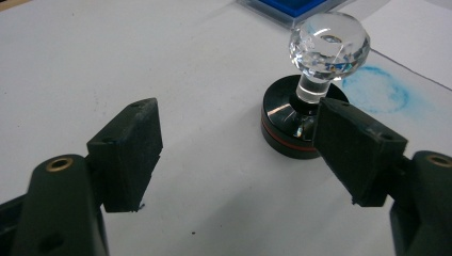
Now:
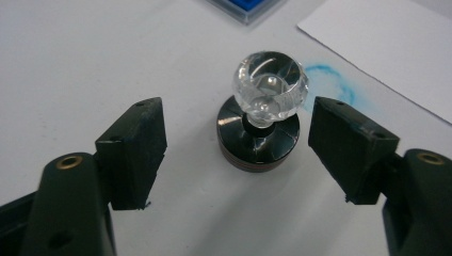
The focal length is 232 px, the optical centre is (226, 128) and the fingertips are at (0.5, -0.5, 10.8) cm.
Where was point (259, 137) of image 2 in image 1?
[307, 115]
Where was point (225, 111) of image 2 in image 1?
[271, 94]
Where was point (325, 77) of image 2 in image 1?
[374, 77]
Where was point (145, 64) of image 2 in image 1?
[193, 58]
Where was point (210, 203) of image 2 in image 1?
[249, 184]
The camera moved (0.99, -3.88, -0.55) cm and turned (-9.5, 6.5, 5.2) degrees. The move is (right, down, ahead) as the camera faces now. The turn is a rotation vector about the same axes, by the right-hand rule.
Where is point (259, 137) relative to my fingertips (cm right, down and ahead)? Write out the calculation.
Match in image 1: (307, 115)
Lens distortion: small
Corrected for the turn = (307, 115) rotated by (9.5, -6.5, -5.2) degrees = (277, 71)
Shift in y = 71 − 137 = -66 px
Pixels from centre = 71 − 128 = -57 px
Depth = (focal length × move down − pixels from centre × move ahead) ÷ shift = (232 × (-3.88) − (-57) × (-0.55)) ÷ (-66) = (-900.16 − 31.35) ÷ (-66) = -931.51 ÷ (-66) = 14.1 cm
Right of the camera = (x − centre x) × depth ÷ focal length = (259 − 226) × 14.1 ÷ 232 = 2.0 cm
Down from the camera = (y − centre y) × depth ÷ focal length = (137 − 128) × 14.1 ÷ 232 = 0.5 cm
Offset = (right, down, depth) − fingertips = (2.0, 0.5, 14.1) − (0.5, -0.5, 10.8) = (1.5, 1.0, 3.3) cm
Would closing now pinch that exact spot? no
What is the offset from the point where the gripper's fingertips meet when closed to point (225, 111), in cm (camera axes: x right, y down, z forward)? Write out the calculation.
Match in image 1: (271, 94)
Lens distortion: small
Corrected for the turn = (271, 94) rotated by (9.5, -6.5, -5.2) degrees = (240, 51)
Shift in y = 51 − 111 = -60 px
Pixels from centre = 51 − 128 = -77 px
Depth = (focal length × move down − pixels from centre × move ahead) ÷ shift = (232 × (-3.88) − (-77) × (-0.55)) ÷ (-60) = (-900.16 − 42.35) ÷ (-60) = -942.51 ÷ (-60) = 15.7 cm
Right of the camera = (x − centre x) × depth ÷ focal length = (225 − 226) × 15.7 ÷ 232 = -0.1 cm
Down from the camera = (y − centre y) × depth ÷ focal length = (111 − 128) × 15.7 ÷ 232 = -1.2 cm
Offset = (right, down, depth) − fingertips = (-0.1, -1.2, 15.7) − (0.5, -0.5, 10.8) = (-0.6, -0.7, 4.9) cm
Would closing now pinch that exact spot? no
